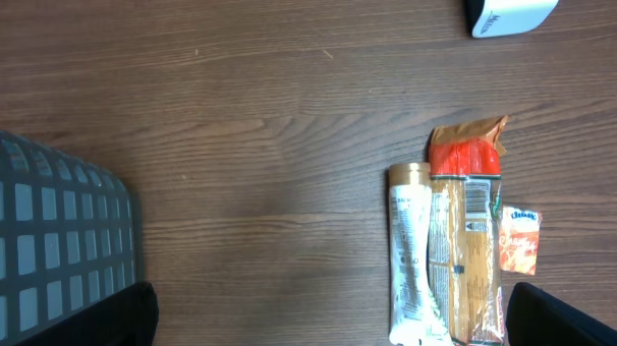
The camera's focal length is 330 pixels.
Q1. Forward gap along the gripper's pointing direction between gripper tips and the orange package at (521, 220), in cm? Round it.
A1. 25 centimeters.

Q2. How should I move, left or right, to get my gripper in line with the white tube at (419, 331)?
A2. Right.

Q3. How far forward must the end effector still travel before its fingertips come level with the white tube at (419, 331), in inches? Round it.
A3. 7 inches.

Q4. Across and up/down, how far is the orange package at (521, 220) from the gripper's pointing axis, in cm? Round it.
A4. Right: 23 centimeters / down: 13 centimeters.

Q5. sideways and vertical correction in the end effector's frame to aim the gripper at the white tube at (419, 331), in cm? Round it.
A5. Right: 10 centimeters / down: 23 centimeters.

